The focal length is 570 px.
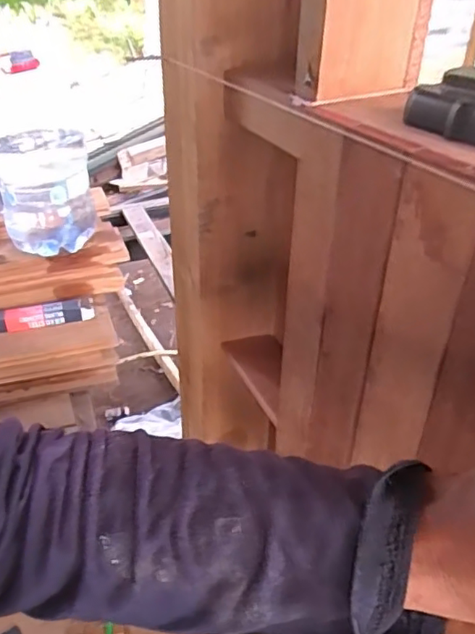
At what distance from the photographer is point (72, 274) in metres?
1.533

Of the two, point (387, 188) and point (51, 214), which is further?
point (51, 214)

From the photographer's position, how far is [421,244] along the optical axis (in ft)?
1.192

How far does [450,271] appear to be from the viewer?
1.118ft

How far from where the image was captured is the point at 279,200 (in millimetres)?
697

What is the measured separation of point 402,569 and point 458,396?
0.548 ft

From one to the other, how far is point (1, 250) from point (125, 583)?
4.725 ft

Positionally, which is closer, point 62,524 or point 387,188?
point 62,524

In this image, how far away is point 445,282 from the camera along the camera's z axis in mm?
348

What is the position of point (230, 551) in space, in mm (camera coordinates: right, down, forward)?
(-3, 98, 228)

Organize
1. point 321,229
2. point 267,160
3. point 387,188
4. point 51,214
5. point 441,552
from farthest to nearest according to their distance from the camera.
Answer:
point 51,214 → point 267,160 → point 321,229 → point 387,188 → point 441,552

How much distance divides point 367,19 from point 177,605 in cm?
40.3

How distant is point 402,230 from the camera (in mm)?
373

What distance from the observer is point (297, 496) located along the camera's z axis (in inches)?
8.82

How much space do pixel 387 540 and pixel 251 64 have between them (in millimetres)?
540

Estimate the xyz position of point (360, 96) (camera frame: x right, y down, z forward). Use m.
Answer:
(0.081, -0.152, 0.479)

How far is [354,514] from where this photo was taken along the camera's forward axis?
21.0 cm

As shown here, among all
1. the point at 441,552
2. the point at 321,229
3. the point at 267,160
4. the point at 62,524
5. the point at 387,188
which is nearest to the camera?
the point at 441,552

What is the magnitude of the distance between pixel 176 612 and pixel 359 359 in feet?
0.800

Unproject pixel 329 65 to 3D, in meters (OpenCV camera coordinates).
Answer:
(0.057, -0.170, 0.465)

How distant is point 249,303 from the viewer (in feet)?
2.562

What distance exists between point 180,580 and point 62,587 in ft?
0.234
